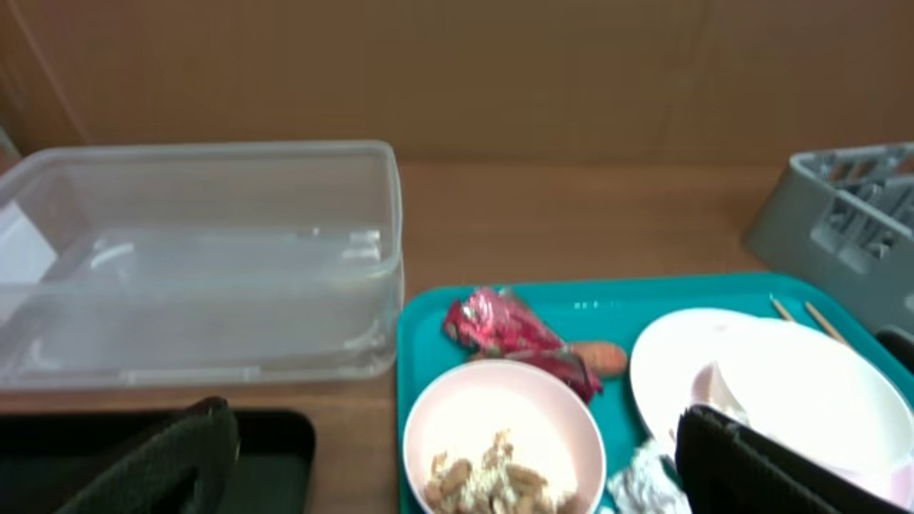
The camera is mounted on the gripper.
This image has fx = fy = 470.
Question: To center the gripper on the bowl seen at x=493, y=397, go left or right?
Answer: Right, I think.

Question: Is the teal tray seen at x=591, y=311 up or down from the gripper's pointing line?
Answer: In the gripper's frame, pointing straight at the teal tray seen at x=591, y=311 requires the gripper to move down.

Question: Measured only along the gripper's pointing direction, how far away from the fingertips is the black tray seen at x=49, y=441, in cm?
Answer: I'd say 14.3 centimetres.

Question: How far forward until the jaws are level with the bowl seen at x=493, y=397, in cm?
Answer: Approx. 17.9 centimetres.

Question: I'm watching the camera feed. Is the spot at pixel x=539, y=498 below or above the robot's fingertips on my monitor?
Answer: The spot at pixel x=539, y=498 appears below the robot's fingertips in the photo.

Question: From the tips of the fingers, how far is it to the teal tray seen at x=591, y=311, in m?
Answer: Distance is 0.355 metres.

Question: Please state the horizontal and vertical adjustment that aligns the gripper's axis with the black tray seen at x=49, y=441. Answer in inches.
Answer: Go 10.4 inches to the left and 6.5 inches down.

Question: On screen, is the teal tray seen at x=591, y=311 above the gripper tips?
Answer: Yes.

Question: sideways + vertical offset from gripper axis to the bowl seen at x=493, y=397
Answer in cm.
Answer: The sideways and vertical offset from the gripper's axis to the bowl seen at x=493, y=397 is 2.5 centimetres to the right and 15.9 centimetres down.

